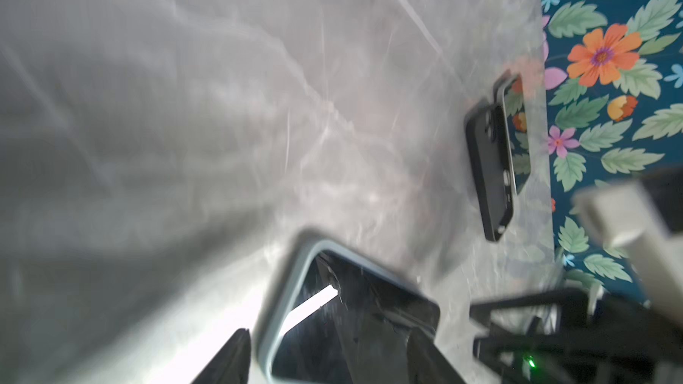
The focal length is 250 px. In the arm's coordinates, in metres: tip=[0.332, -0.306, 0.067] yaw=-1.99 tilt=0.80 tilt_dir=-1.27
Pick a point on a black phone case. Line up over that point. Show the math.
Black phone case: pixel (487, 150)
Going straight down, the gripper lands at: (265, 301)
Gap right in the image ≈ 0.270 m
Gap up in the image ≈ 0.107 m
Image right, in the arm's axes = (cos(yaw), sin(yaw)) = (cos(-1.99), sin(-1.99)) = (-0.407, -0.913)
Image up, in the arm's axes = (-sin(yaw), cos(yaw)) = (0.913, -0.407)
Move = gap right * image right + gap up * image up = 0.270 * (-0.407, -0.913) + 0.107 * (0.913, -0.407) = (-0.012, -0.290) m
Goal = tip + move = (0.332, -0.306) + (-0.012, -0.290) = (0.320, -0.596) m
Distance to move = sqrt((-0.012)^2 + (-0.290)^2) = 0.290 m
Lined up before the move (within 0.02 m)? 0.290 >= 0.02, so no
